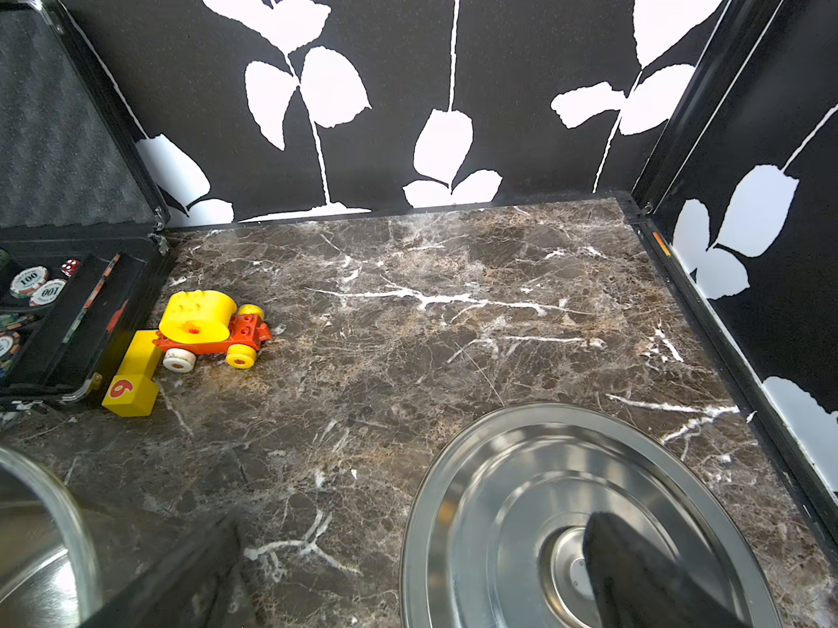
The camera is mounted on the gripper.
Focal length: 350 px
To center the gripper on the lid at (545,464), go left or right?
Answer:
Right
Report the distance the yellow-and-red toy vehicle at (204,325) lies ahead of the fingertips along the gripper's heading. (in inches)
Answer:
Approx. 9 in
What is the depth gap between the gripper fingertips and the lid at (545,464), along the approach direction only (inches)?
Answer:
Approx. 6 in
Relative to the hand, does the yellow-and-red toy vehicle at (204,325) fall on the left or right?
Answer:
Left
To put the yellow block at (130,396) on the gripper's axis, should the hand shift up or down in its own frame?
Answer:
Down
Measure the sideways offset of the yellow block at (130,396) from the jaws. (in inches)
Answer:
Left 10 in
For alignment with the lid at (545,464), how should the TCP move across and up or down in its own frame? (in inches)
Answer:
Right 5 in, then down 6 in
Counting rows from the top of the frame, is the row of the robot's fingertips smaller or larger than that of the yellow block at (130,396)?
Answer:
Larger
